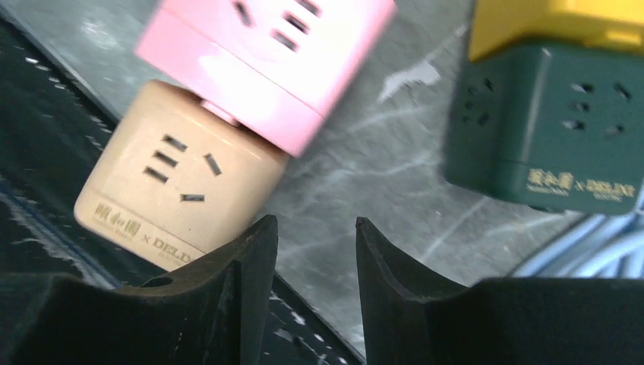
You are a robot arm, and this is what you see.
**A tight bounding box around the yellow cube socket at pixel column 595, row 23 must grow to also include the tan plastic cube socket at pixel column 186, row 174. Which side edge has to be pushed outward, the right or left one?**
left

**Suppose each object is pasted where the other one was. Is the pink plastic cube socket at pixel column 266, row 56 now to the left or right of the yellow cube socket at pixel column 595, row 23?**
right

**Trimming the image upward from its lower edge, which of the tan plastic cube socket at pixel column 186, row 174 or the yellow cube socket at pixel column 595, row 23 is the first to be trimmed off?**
the tan plastic cube socket

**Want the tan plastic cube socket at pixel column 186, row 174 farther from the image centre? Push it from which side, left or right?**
right

